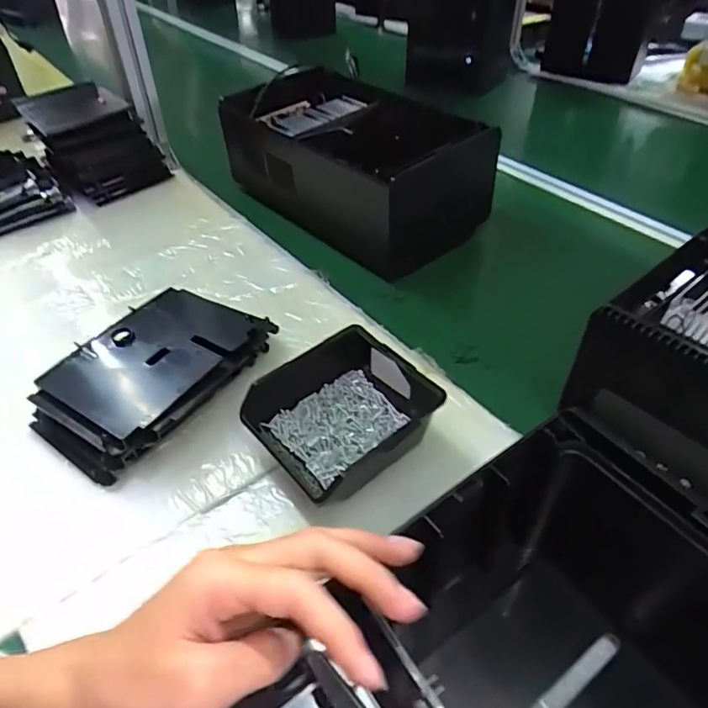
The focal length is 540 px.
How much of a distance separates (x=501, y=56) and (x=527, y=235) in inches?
17.14

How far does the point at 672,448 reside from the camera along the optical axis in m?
0.411

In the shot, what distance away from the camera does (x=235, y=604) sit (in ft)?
0.705

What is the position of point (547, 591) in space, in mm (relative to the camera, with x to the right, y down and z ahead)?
(169, 208, 471)

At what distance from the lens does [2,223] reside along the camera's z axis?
763 mm

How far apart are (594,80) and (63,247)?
3.605 ft

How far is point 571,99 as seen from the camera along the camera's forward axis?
1.228m

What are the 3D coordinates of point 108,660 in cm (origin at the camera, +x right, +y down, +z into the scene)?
(-9.8, 12.3, 21.6)

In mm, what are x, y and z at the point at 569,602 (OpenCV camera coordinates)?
(186, 215, 466)

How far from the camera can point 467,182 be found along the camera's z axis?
0.629 metres

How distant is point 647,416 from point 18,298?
2.316 feet

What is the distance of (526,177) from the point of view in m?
0.835

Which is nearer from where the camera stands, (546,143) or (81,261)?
(81,261)

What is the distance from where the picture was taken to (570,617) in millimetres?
467

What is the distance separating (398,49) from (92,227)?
35.23 inches

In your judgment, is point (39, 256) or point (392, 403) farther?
point (39, 256)

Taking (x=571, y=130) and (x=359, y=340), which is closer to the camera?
(x=359, y=340)

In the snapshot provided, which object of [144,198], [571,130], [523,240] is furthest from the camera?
[571,130]

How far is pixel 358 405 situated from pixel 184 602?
28.4cm

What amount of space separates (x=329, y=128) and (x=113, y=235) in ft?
1.063

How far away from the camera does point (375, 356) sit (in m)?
0.480

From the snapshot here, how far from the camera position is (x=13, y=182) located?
30.06 inches

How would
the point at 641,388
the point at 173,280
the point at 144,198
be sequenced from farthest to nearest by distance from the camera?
the point at 144,198 → the point at 173,280 → the point at 641,388
